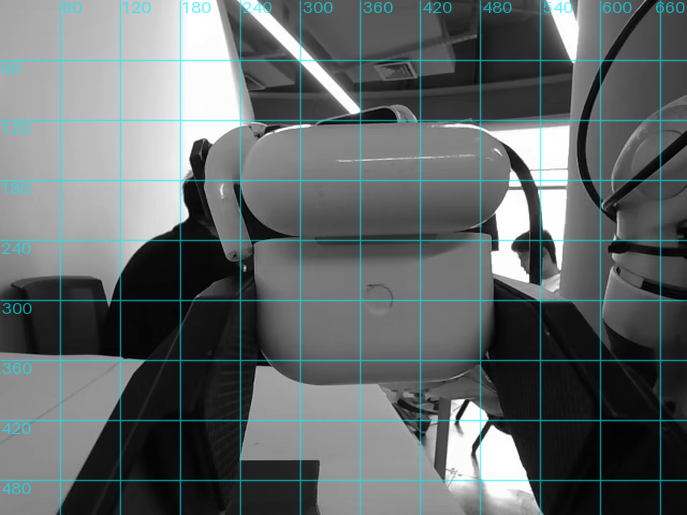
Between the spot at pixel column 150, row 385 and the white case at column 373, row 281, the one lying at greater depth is the white case at column 373, row 281.
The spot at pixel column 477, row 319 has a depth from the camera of 85 millimetres.
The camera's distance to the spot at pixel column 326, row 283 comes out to 85 millimetres.
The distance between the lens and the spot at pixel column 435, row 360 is 84 millimetres.
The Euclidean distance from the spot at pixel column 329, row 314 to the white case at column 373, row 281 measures 11 millimetres.
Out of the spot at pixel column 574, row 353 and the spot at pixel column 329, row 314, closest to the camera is the spot at pixel column 574, row 353.
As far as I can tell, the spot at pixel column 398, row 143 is 76 millimetres from the camera.
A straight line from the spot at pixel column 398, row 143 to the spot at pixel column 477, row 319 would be 38 millimetres long.
